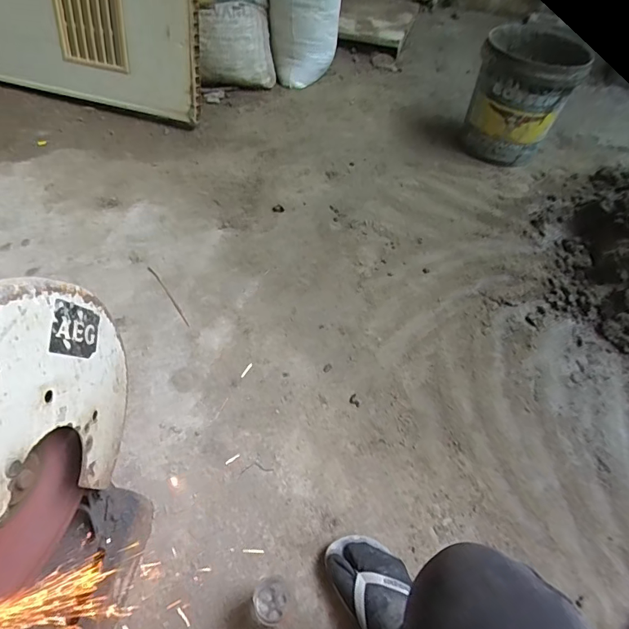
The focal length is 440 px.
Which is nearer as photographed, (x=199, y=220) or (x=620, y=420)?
(x=620, y=420)

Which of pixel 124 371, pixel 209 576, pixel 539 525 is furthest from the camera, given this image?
pixel 539 525

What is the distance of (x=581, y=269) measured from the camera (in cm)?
112.6

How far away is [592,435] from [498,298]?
1.197 feet

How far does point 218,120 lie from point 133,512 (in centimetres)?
127.8

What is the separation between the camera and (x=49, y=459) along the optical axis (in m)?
0.457

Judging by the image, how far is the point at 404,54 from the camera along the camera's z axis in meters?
1.979

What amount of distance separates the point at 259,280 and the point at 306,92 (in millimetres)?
981

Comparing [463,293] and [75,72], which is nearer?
[463,293]

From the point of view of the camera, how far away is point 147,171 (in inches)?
50.50

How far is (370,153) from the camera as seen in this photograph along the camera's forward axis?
4.679ft

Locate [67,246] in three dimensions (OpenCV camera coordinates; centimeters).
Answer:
(-61.4, -16.9, 108.2)

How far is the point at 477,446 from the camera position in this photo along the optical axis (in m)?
0.846

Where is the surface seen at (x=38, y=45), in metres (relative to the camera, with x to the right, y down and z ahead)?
(-0.901, -0.877, 1.419)

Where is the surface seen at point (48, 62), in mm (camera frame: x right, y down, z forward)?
(-881, -835, 1440)

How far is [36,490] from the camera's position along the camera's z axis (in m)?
0.444

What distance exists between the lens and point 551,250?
3.942ft

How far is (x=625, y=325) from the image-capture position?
103.1 cm

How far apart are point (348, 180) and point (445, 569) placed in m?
1.205

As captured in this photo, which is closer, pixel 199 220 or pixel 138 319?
pixel 138 319

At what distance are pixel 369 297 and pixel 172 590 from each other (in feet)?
2.293

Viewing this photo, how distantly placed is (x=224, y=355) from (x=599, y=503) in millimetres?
778

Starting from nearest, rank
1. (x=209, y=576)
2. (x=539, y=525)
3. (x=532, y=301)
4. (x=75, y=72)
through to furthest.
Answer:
(x=209, y=576), (x=539, y=525), (x=532, y=301), (x=75, y=72)
